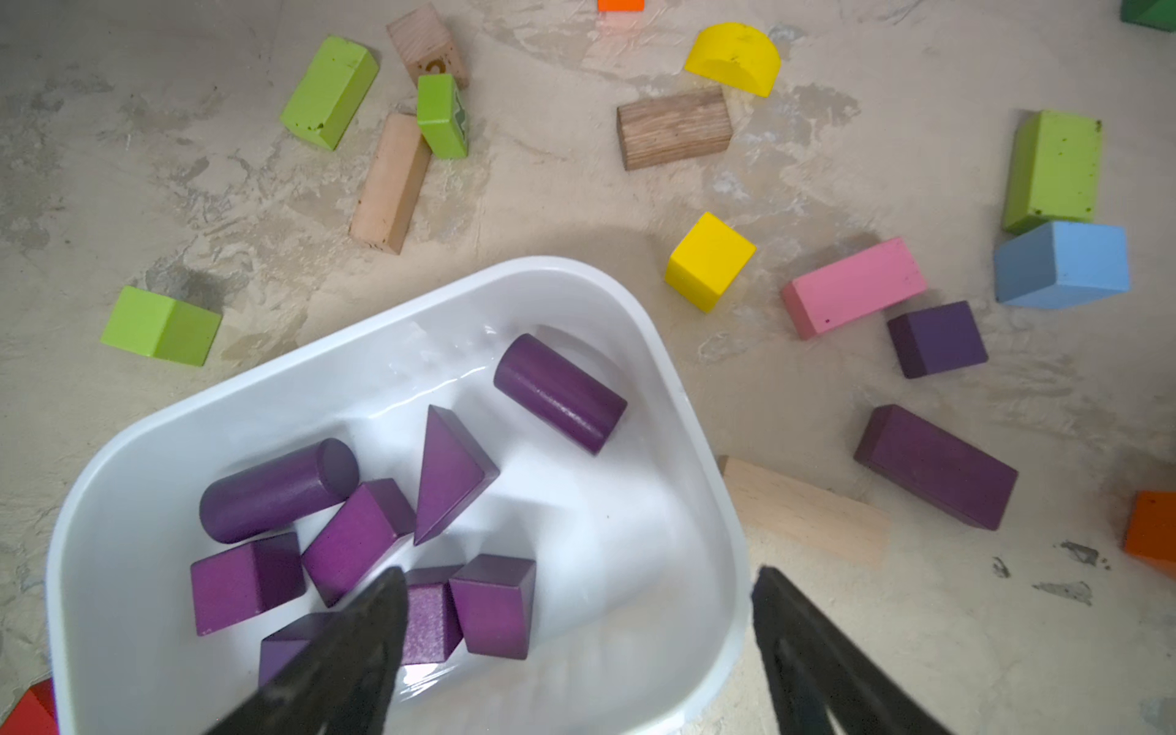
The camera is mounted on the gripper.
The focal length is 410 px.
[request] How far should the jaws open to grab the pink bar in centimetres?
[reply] 2.9
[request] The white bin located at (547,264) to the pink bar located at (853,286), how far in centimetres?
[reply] 15.8
